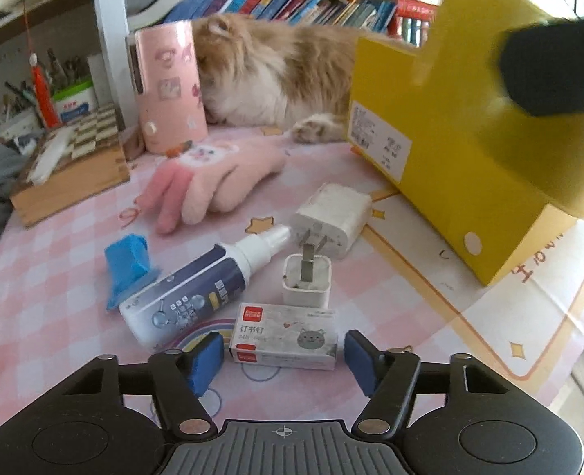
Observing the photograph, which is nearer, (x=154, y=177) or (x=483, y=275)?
(x=483, y=275)

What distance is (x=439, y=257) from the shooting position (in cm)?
21.0

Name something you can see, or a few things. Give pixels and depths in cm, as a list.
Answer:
- pink checked tablecloth [59,291]: 18.6 cm
- small white charger [307,283]: 15.8 cm
- spray bottle [189,291]: 15.3 cm
- white staple box [284,337]: 14.3 cm
- pink glove [219,182]: 23.0 cm
- yellow box [468,144]: 17.5 cm

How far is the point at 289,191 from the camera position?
0.897 feet

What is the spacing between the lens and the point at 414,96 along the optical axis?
209mm

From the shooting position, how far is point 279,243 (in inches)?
7.66

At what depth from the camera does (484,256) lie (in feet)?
0.602

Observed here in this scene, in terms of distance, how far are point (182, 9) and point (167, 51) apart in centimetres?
28.2

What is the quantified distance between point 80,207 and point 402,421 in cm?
34.1

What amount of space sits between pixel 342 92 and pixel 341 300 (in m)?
0.297

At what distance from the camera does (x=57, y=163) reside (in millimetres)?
261

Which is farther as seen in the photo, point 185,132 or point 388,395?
point 185,132

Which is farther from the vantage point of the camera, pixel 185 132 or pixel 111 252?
pixel 185 132

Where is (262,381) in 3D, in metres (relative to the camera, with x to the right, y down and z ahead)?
(-0.015, 0.073, 0.144)

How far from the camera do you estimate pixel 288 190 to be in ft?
0.902

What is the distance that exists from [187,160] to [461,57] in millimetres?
224

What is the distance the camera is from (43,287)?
189 mm

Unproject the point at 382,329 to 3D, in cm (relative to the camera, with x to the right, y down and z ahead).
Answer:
(5.3, 5.2, 16.7)
